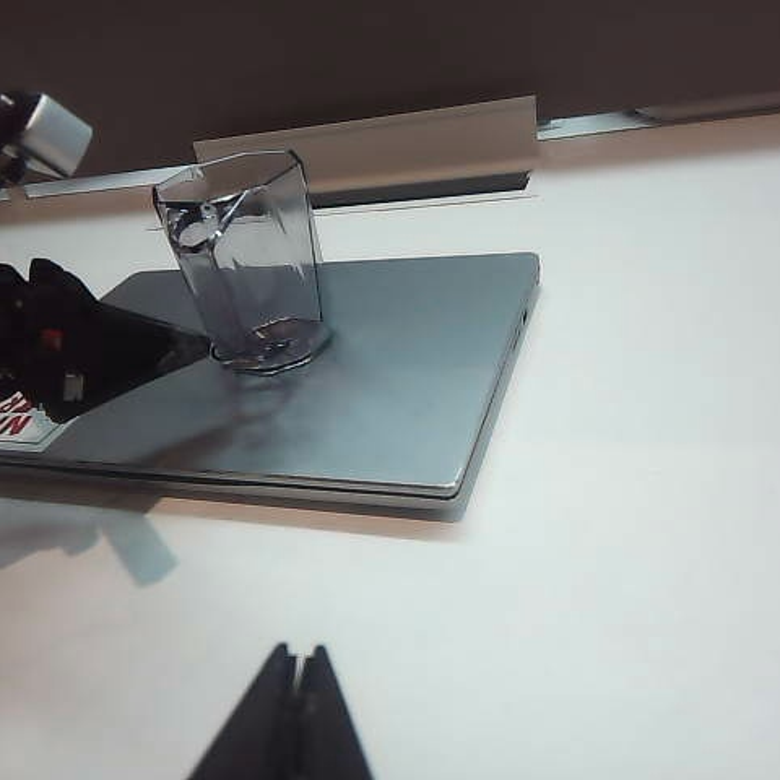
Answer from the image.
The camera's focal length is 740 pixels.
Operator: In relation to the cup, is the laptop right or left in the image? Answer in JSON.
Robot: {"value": "right"}
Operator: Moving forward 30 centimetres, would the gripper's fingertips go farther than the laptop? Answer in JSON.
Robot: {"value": true}
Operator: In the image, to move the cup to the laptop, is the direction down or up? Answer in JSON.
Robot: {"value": "down"}
